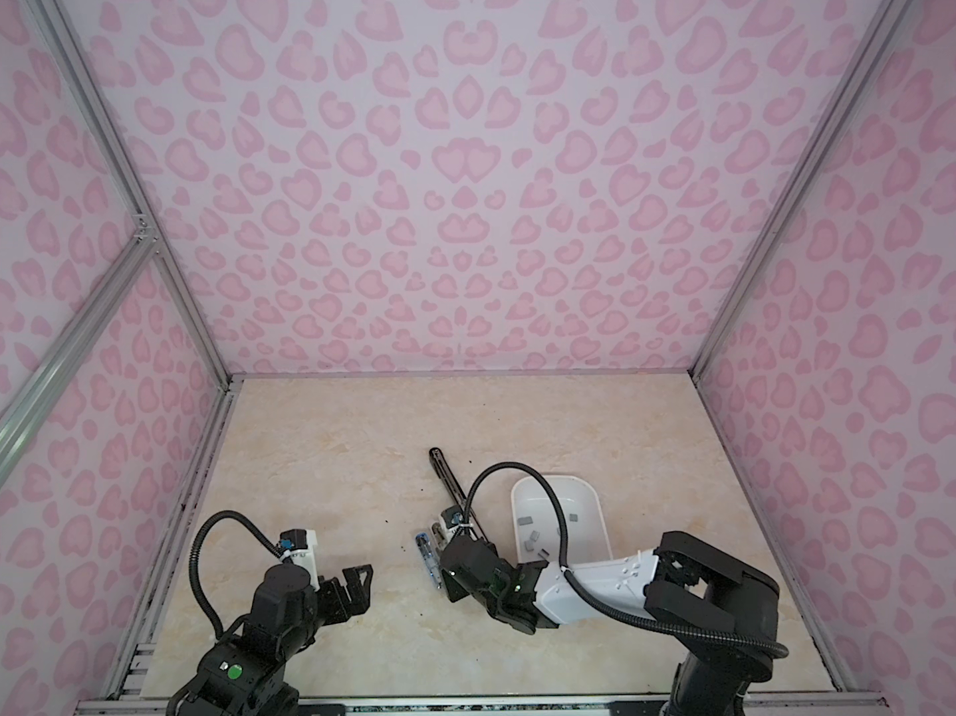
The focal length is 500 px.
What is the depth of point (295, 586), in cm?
60.8
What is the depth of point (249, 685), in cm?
55.2
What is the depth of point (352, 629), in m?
0.85
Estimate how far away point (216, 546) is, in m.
0.95
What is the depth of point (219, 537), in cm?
96.1
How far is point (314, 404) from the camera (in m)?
1.20
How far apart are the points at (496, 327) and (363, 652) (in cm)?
73.9
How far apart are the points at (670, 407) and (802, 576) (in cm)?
42.4
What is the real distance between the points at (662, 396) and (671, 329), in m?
0.16
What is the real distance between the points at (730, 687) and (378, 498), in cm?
66.0
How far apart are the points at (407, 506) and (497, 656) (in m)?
0.32
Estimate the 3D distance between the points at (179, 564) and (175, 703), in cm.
44.2
